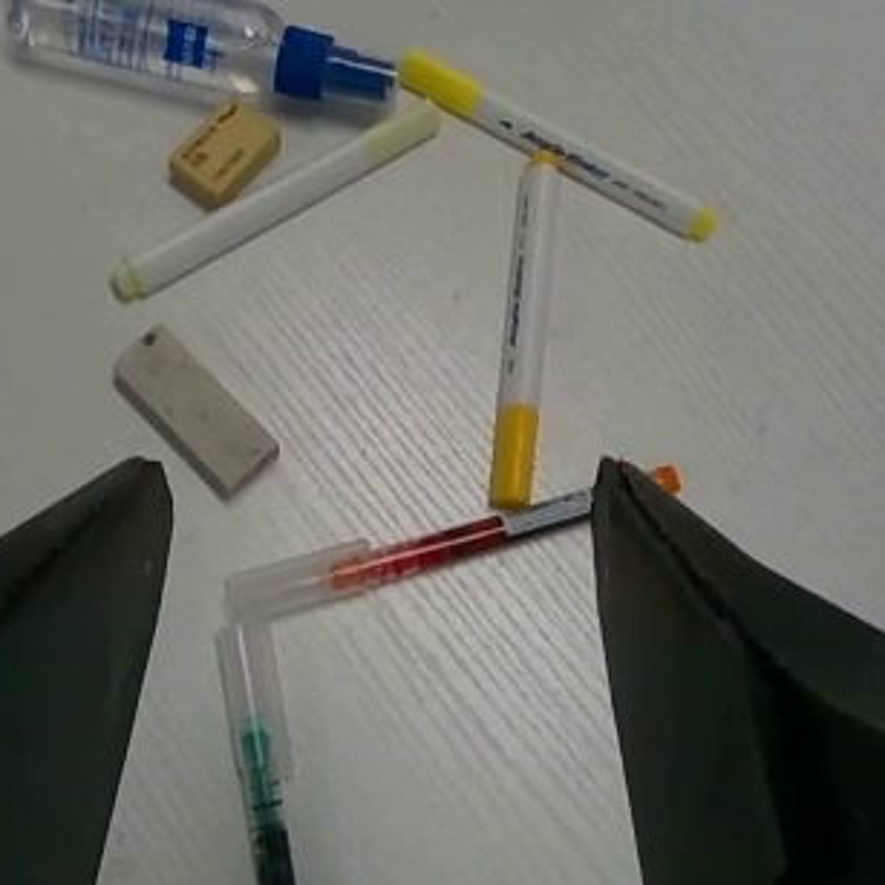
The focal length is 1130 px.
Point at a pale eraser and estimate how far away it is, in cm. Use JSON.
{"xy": [159, 376], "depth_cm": 34.3}
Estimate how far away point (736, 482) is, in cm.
36.1
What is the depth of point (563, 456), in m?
0.36
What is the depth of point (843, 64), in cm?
42.3
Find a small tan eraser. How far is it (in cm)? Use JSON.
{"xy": [217, 159], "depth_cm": 36.9}
